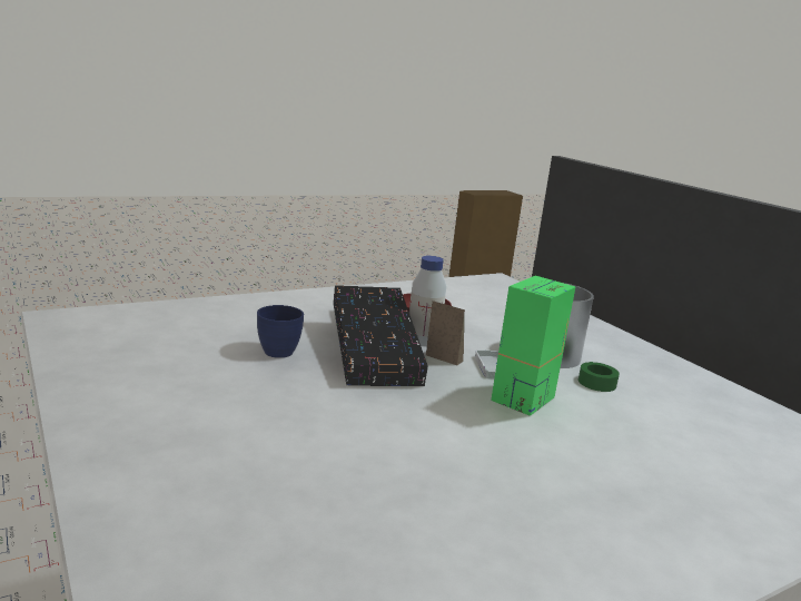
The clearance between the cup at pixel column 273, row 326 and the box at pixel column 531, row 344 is 25 centimeters.
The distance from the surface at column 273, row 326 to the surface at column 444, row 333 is 22 centimeters.
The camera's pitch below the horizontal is 19 degrees.
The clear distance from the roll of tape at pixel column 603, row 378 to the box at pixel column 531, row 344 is 6 centimeters.
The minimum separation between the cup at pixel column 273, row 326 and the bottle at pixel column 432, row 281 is 15 centimeters.
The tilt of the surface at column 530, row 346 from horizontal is 90 degrees.
